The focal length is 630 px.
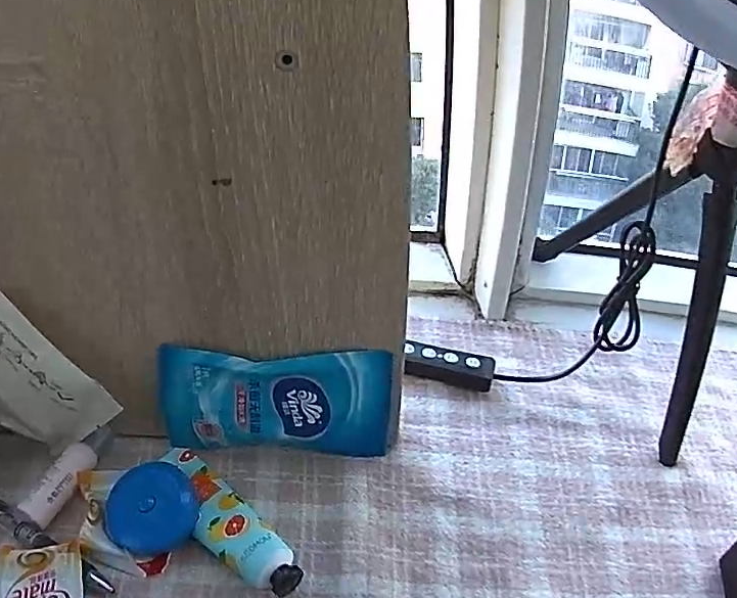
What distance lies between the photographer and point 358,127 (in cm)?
26.5

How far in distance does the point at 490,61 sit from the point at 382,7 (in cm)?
11.2

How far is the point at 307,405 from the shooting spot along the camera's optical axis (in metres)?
0.323

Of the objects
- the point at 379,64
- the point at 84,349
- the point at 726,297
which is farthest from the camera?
the point at 726,297

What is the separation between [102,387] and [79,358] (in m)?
0.028

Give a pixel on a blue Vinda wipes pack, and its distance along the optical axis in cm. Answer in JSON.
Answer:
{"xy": [279, 399], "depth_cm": 32.2}

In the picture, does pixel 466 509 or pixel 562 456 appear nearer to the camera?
pixel 466 509

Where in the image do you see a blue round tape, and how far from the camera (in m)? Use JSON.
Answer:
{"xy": [151, 506], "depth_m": 0.289}

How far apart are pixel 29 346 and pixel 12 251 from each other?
0.051 meters

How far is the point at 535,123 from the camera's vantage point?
339 mm

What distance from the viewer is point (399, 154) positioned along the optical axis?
271 mm

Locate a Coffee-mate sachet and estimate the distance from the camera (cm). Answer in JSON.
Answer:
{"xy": [30, 592], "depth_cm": 25.5}

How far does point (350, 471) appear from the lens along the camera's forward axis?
33.4 centimetres

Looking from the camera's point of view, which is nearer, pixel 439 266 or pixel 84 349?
pixel 84 349

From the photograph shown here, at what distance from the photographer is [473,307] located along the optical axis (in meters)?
0.442

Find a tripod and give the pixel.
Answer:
[728,129]

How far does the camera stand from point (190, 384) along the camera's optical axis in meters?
0.317

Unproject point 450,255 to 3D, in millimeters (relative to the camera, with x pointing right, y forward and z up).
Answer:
(58, 448, 33)

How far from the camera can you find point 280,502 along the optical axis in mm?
317

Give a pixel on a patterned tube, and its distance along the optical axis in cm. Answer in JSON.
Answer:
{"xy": [237, 535], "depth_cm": 28.2}

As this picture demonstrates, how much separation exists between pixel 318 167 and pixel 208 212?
5.5cm

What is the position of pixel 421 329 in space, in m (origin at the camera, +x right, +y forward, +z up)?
(0.036, 0.422, -0.020)
